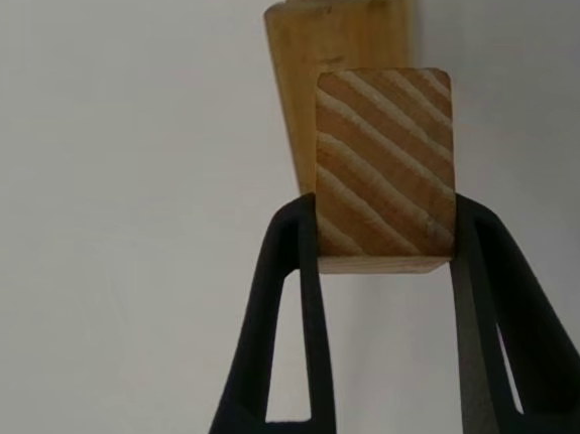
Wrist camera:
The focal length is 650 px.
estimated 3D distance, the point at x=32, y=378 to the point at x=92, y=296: 58 millimeters
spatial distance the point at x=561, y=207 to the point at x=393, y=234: 108 millimeters
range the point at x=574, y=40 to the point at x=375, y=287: 100 millimeters
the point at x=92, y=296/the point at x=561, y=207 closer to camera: The point at x=561, y=207
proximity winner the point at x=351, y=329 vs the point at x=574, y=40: The point at x=574, y=40
